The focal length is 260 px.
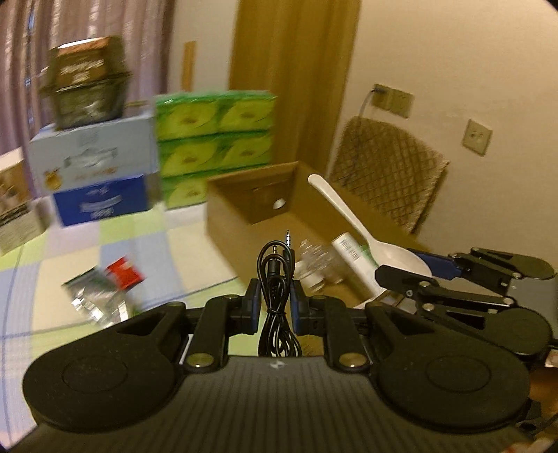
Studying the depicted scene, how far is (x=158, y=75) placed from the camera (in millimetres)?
1152

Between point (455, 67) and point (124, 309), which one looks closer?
point (124, 309)

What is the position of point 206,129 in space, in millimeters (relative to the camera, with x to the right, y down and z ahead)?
(-147, -196, 507)

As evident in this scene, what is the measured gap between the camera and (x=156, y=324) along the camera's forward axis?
81 mm

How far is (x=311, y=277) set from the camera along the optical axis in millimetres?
415

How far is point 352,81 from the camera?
0.899 meters

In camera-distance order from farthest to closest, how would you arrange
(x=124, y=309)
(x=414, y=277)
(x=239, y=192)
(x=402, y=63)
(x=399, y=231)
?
(x=402, y=63)
(x=239, y=192)
(x=399, y=231)
(x=124, y=309)
(x=414, y=277)

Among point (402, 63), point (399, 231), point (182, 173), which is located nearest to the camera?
point (399, 231)

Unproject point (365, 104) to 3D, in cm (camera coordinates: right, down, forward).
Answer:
(33.9, -45.3, 88.5)

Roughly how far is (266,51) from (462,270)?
0.781 meters

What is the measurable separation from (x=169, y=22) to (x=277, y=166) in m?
1.228

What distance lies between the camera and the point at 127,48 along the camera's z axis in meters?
0.973

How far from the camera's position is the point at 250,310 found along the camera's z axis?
104 millimetres

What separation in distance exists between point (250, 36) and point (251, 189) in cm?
49.3

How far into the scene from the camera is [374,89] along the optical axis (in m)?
0.801

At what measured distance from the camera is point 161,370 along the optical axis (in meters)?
0.053

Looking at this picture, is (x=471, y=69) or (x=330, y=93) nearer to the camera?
(x=471, y=69)

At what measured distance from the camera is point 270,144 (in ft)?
1.960

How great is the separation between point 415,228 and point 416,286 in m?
0.773

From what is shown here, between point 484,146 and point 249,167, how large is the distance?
2.279ft

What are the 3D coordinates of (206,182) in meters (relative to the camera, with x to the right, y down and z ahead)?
(-0.122, -0.069, 0.434)

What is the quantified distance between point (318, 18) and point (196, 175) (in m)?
0.694

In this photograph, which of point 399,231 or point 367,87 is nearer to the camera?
point 399,231
